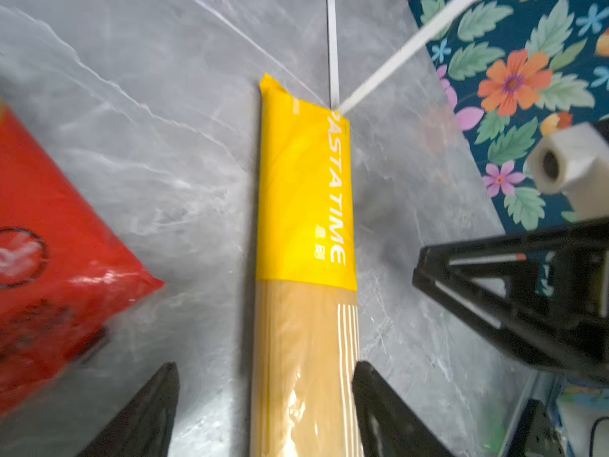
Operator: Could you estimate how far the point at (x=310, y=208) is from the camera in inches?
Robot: The point at (x=310, y=208) sits about 7.2 inches away.
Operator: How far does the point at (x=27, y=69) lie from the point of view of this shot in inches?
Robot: It's about 4.6 inches away.
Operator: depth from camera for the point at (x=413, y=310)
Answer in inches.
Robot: Its depth is about 10.4 inches.
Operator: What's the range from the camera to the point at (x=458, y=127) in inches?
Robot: I'd say 18.5 inches.
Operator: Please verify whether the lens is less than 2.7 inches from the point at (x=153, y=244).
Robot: no
